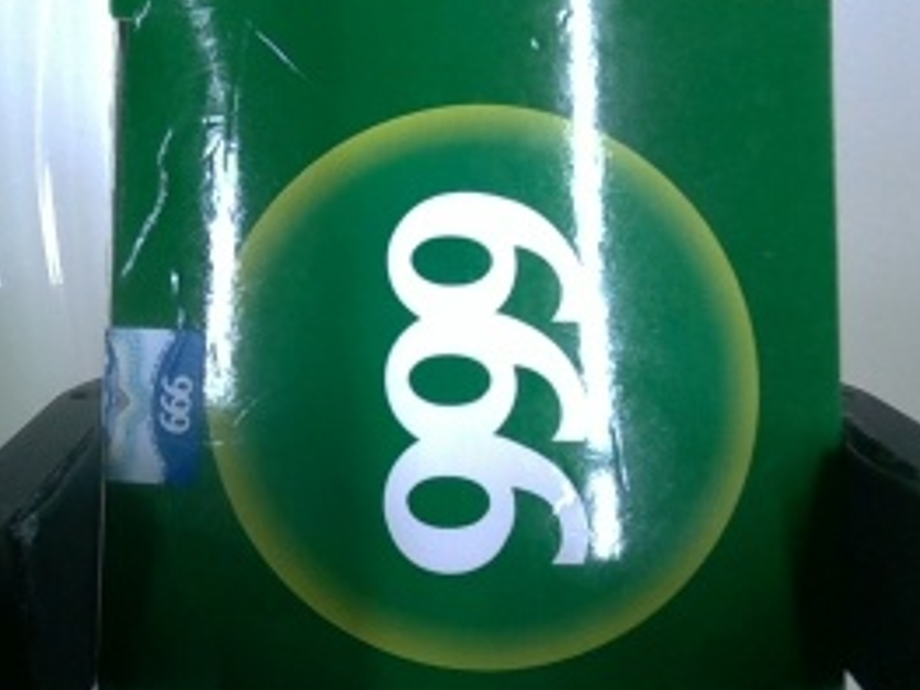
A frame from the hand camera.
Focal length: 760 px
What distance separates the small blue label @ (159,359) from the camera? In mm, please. Roughly 76 mm from the viewpoint.
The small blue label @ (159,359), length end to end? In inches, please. Looks like 0.6 in.
